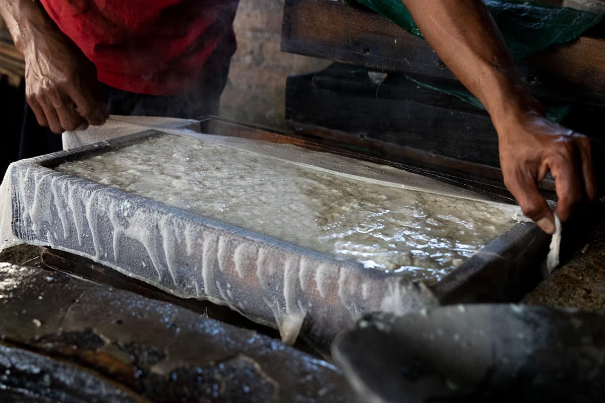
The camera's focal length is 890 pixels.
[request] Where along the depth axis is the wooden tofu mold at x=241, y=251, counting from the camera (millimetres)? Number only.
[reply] 1000
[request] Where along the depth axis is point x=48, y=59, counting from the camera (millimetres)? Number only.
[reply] 1371
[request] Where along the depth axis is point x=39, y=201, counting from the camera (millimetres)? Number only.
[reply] 1155
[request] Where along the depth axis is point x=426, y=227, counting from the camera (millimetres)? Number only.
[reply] 1083
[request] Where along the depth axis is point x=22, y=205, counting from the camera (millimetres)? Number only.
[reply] 1173
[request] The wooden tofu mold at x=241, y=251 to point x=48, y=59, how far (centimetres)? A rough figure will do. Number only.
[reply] 57
